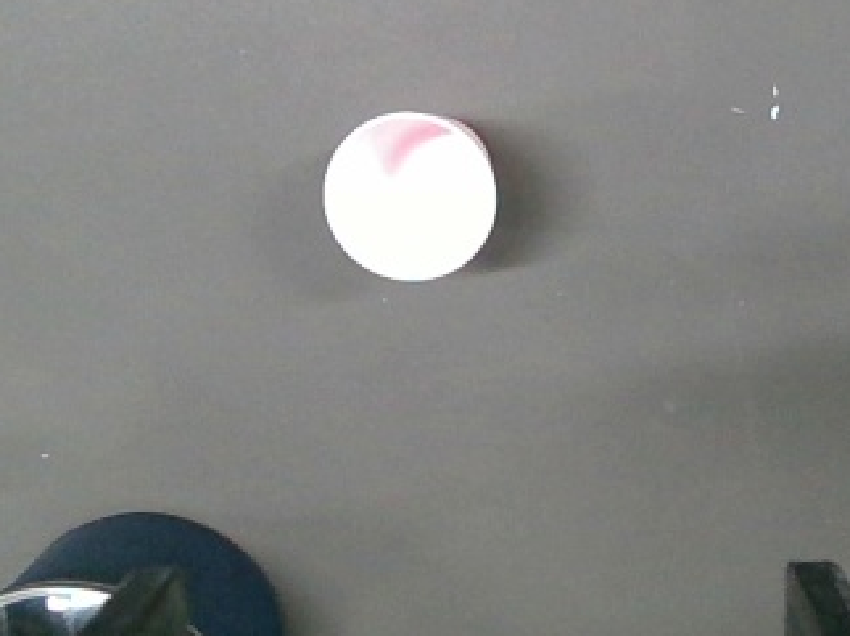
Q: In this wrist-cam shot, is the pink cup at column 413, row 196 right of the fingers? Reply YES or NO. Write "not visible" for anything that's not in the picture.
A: NO
